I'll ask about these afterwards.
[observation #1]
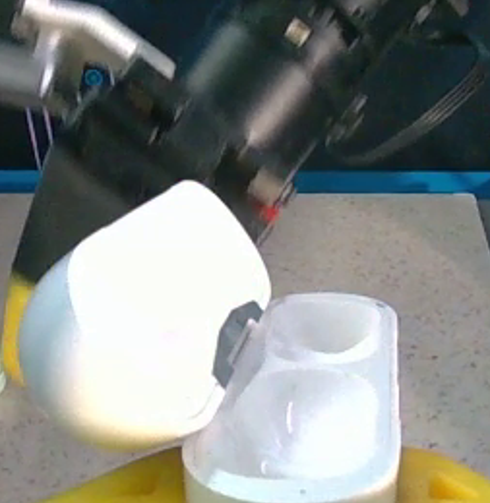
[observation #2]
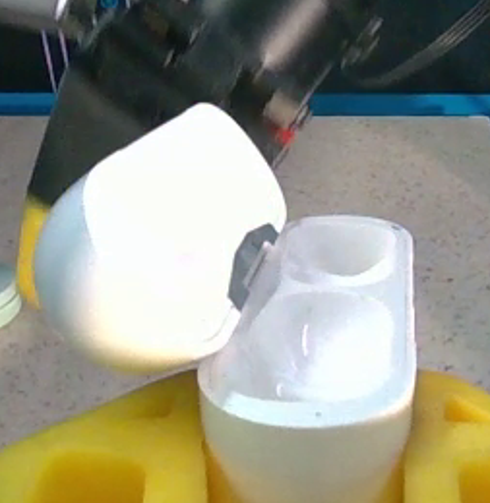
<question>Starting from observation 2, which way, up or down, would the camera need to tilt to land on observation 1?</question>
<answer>up</answer>
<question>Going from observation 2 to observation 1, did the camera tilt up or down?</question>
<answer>up</answer>
